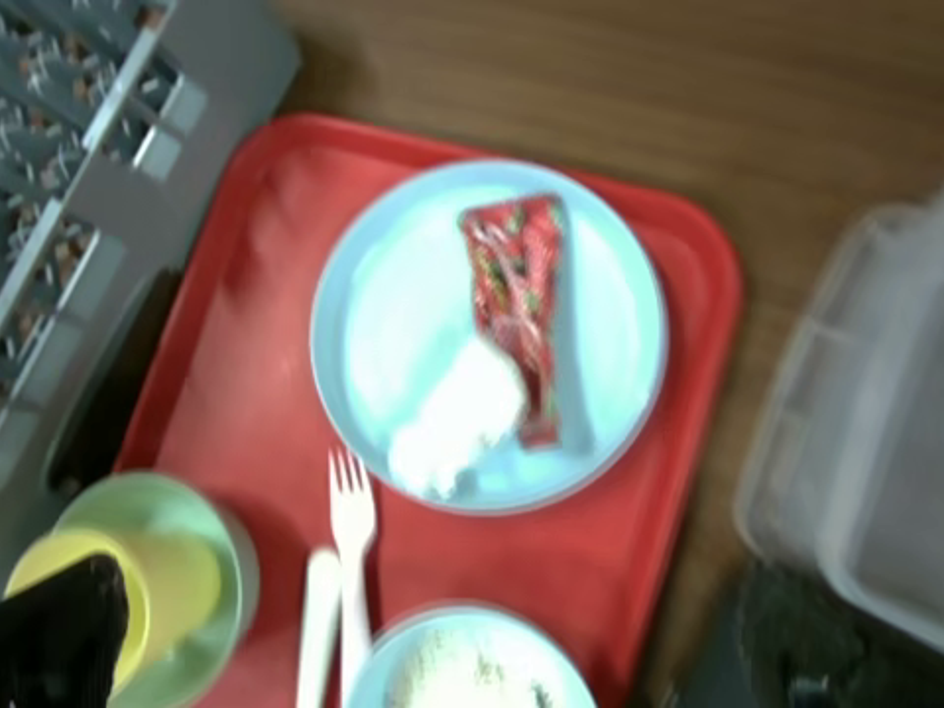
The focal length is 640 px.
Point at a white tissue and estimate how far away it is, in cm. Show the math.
Pixel: (472, 406)
Edges: (410, 489), (510, 360)
Apparent span = √((510 − 410)² + (489 − 360)²) = 163 px
True span ≈ 8.7 cm
Depth = focal length × true span / apparent span = 640 × 8.7 / 163 = 34.2 cm
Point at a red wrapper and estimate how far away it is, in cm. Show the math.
Pixel: (512, 229)
Edges: (509, 201), (548, 444)
Apparent span = √((548 − 509)² + (444 − 201)²) = 246 px
True span ≈ 13.2 cm
Depth = focal length × true span / apparent span = 640 × 13.2 / 246 = 34.3 cm
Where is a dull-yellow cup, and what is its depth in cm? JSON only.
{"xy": [172, 577], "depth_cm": 29.7}
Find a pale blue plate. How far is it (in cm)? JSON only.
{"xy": [390, 321], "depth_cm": 36.1}
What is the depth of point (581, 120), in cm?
36.2
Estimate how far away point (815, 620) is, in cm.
7.6
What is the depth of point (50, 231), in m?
0.30
